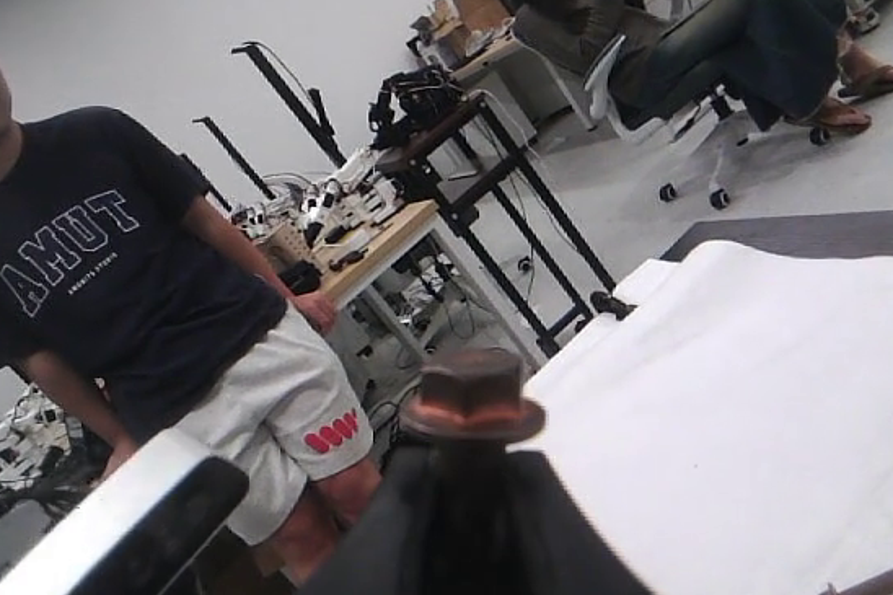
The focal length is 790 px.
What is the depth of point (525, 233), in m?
2.469
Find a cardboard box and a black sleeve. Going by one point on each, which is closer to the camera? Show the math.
Cardboard box: pixel (483, 13), depth: about 442.1 cm
Black sleeve: pixel (168, 178), depth: about 152.4 cm
Comparison: 152.4 < 442.1
Answer: black sleeve
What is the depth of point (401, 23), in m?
4.309
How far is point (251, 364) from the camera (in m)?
1.447
